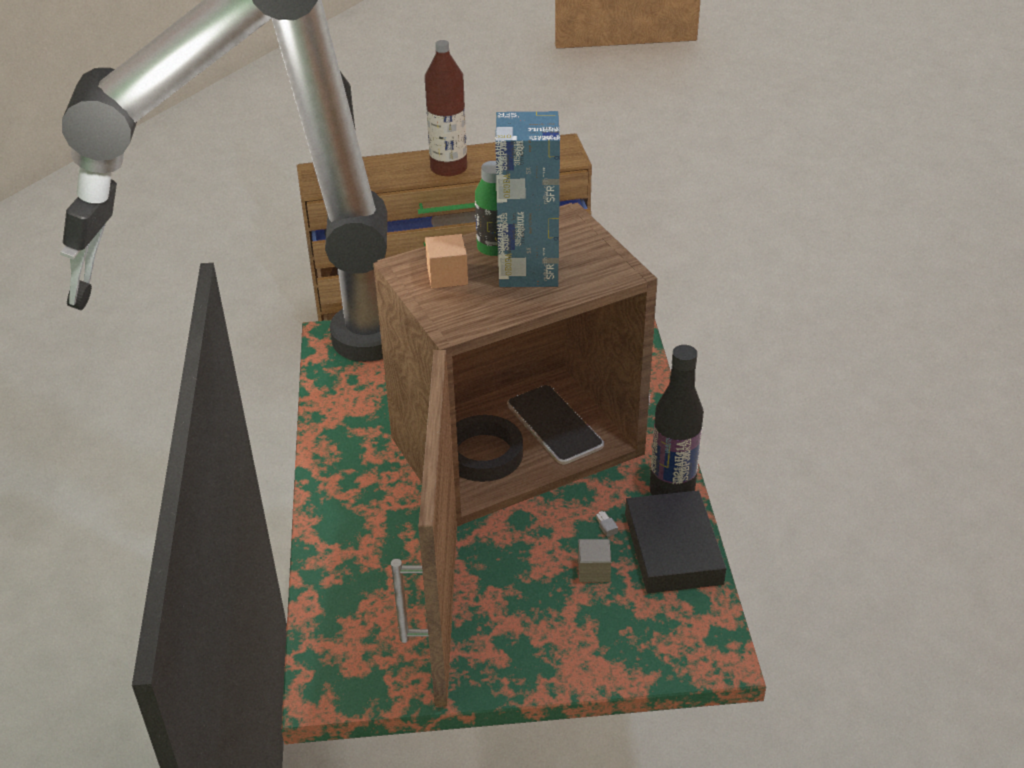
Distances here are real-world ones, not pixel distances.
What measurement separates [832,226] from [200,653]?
96.19 inches

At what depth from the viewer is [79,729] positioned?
2.286 m

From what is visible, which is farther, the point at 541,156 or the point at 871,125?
the point at 871,125

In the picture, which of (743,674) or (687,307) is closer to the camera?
(743,674)

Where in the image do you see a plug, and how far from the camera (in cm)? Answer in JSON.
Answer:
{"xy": [607, 524], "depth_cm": 160.1}

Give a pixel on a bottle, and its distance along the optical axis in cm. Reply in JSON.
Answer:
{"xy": [677, 428], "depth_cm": 155.6}

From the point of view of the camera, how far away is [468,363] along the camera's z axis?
1737mm

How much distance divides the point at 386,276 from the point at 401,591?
0.413m

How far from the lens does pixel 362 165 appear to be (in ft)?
5.639

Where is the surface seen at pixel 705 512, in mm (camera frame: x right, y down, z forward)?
(243, 162, 1589)

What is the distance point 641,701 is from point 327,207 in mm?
791

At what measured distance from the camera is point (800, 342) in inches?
122.54

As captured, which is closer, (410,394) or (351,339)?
(410,394)

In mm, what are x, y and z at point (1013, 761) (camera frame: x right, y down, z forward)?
(876, 659, 2207)

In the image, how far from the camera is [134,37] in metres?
3.869

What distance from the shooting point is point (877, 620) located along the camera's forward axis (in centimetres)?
244.9

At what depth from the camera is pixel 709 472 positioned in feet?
9.082

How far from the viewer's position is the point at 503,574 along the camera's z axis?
155.7 cm

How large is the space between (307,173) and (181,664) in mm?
1720
